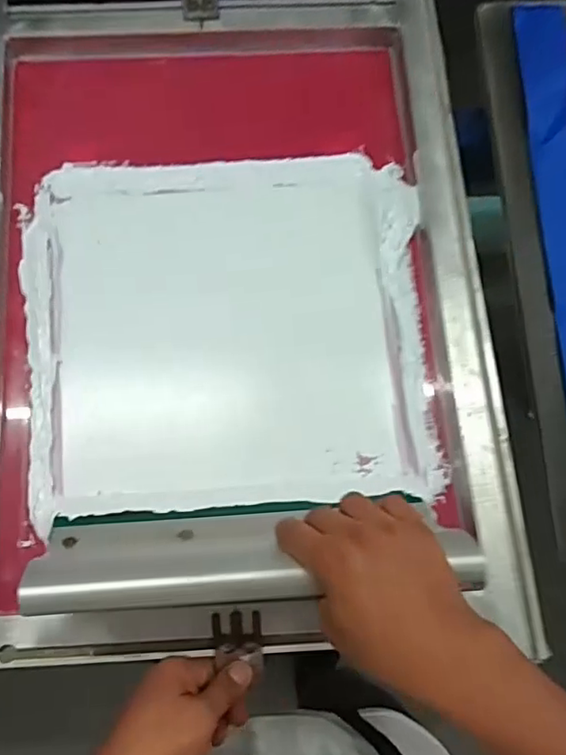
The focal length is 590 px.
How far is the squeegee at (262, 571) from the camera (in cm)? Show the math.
Edge pixels: (23, 571), (475, 544)
Actual span ~ 34.1 cm
Span in the image = sqrt((475 - 23)**2 + (571 - 544)**2) = 453 px
Distance from the camera = focal length * actual span / span in the image = 590 * 34.1 / 453 = 44.4 cm
